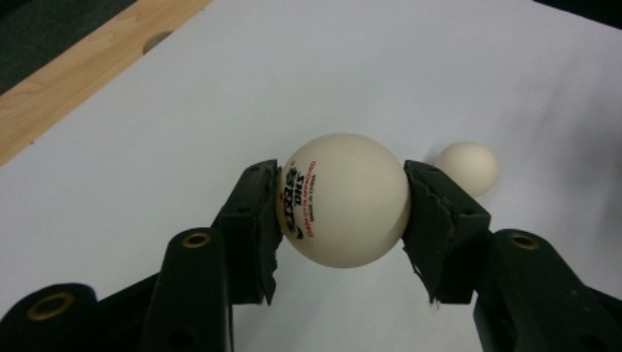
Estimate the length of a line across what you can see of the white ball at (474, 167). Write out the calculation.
Physical span: about 3.6 cm
Edges: (451, 147), (492, 184)
Span in pixels = sqrt((492 - 451)^2 + (184 - 147)^2) = 55 px
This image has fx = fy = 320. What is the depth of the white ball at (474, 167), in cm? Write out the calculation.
Depth = focal length * physical span / span in pixels = 320 * 3.6 / 55 = 20.9 cm
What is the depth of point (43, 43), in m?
1.24
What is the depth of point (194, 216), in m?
0.23
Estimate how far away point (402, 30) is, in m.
0.32
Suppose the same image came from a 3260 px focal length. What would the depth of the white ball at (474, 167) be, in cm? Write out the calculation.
Depth = focal length * physical span / span in pixels = 3260 * 3.6 / 55 = 213.4 cm
